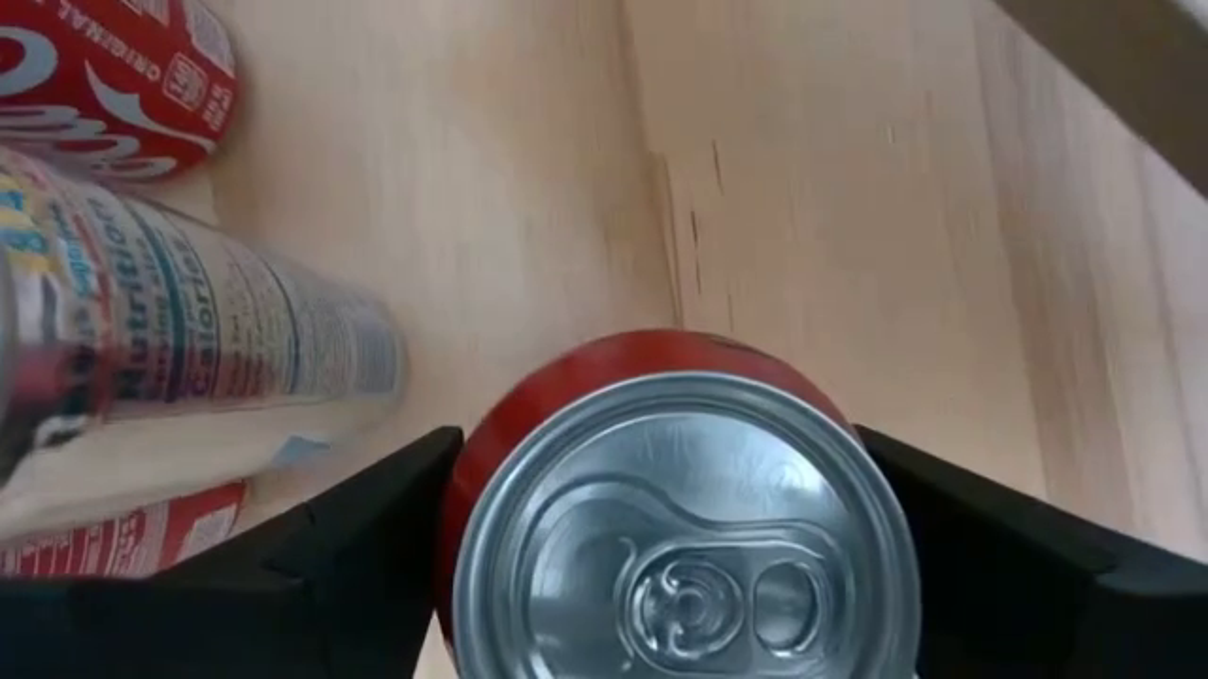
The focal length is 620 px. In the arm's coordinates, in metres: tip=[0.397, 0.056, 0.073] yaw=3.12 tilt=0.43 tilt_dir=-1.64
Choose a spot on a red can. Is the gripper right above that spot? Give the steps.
Red can: pixel (133, 546)
Going straight down, the gripper lands at: (661, 447)
Offset right in the picture: about -0.117 m
Offset up in the picture: about -0.027 m
Picture right, in the arm's axes = (cos(yaw), sin(yaw)) = (cos(3.12), sin(3.12)) = (-1.000, 0.022)
Picture up, in the arm's axes = (-sin(yaw), cos(yaw)) = (-0.022, -1.000)
Move = offset right * picture right + offset up * picture up = -0.117 * (-1.000, 0.022) + (-0.027) * (-0.022, -1.000) = (0.118, 0.024) m
New position = tip + move = (0.397, 0.056) + (0.118, 0.024) = (0.515, 0.080) m
Distance to move = sqrt(0.118^2 + 0.024^2) = 0.120 m
Lined up (within 0.02 m)? 0.120 >= 0.02, so no
